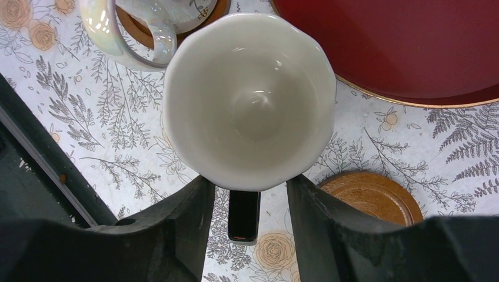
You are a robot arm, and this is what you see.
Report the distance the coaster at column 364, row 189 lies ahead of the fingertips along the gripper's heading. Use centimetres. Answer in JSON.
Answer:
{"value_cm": 3.1}
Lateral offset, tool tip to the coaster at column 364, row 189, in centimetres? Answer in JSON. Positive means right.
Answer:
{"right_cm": 10.0}
